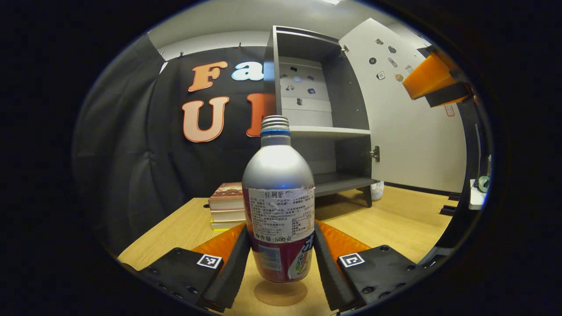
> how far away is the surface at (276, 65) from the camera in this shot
34.1 centimeters
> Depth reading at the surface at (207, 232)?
35.3 centimeters
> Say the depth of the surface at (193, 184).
74.7 centimeters
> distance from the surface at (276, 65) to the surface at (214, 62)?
81.0 centimeters
